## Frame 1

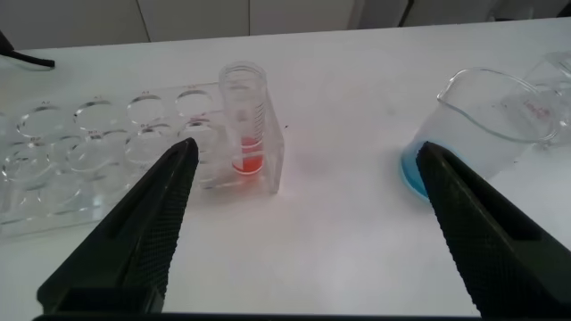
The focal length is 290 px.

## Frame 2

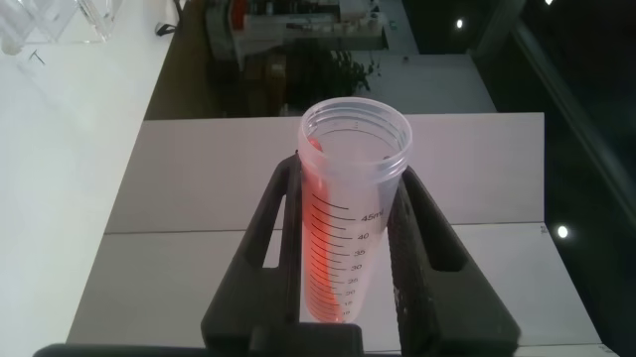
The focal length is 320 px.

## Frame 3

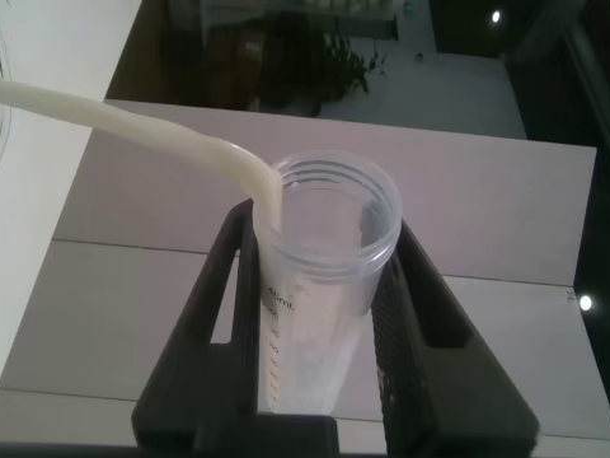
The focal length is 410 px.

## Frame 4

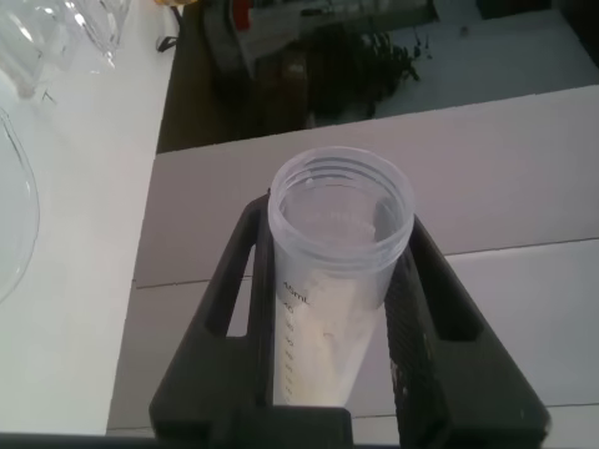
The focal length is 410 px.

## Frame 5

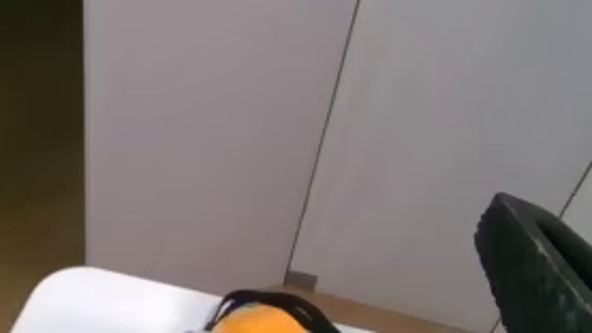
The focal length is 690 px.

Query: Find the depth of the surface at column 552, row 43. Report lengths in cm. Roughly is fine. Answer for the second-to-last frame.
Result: 384 centimeters.
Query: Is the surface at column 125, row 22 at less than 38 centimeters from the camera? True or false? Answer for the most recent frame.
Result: False.
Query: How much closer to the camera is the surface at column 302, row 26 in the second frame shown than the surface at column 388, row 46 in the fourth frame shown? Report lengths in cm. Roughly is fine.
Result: 56 centimeters.
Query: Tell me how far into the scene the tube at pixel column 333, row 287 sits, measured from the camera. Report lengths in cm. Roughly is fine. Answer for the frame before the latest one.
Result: 10 centimeters.
